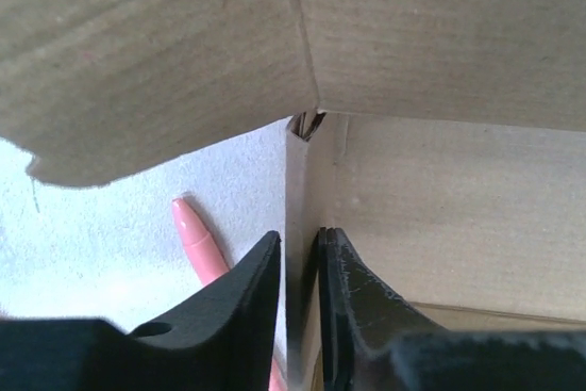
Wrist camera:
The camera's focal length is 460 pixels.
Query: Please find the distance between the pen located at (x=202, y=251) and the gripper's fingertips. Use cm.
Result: 4.4 cm
